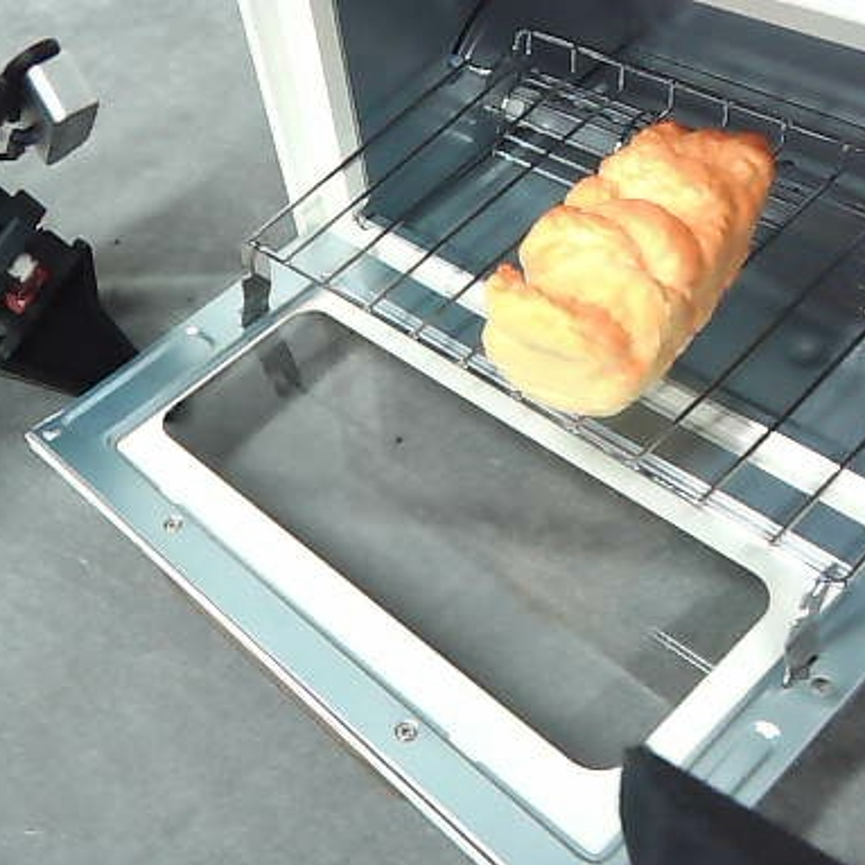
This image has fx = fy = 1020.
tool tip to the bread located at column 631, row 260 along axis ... 0.198 m
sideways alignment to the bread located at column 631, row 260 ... right 0.096 m
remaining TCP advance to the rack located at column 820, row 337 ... 0.294 m
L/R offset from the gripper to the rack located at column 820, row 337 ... right 0.203 m
